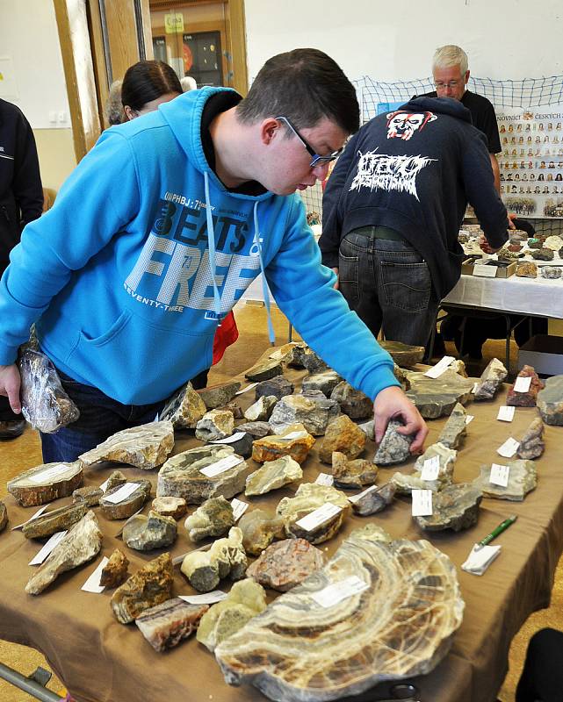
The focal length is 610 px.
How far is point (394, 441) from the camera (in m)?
1.503
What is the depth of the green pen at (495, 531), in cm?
121.6
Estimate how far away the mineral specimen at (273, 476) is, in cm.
140.3
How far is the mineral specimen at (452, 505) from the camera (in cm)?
123.4
